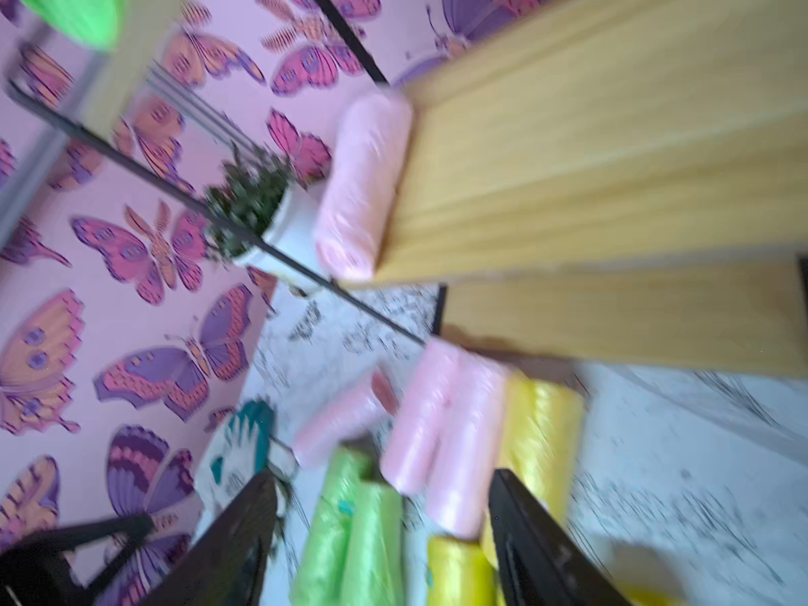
**Question:** Tell me the sideways distance I'd have to cover to line up with the yellow roll near (546, 409).
Options: 13 cm to the right | 13 cm to the left
**Answer:** 13 cm to the right

**Question:** The pink roll near (408, 455) closer than 44 cm to the fingertips?
Options: No | Yes
**Answer:** Yes

**Question:** what move, relative to the hand itself, reaches the green roll near (374, 575)
Options: 1 cm to the left, 25 cm up, 11 cm forward | 1 cm to the left, 25 cm down, 11 cm forward
**Answer:** 1 cm to the left, 25 cm down, 11 cm forward

**Question:** Forward distance along the approach axis, fingertips to the yellow roll near (546, 409)?
Options: 14 cm | 8 cm
**Answer:** 14 cm

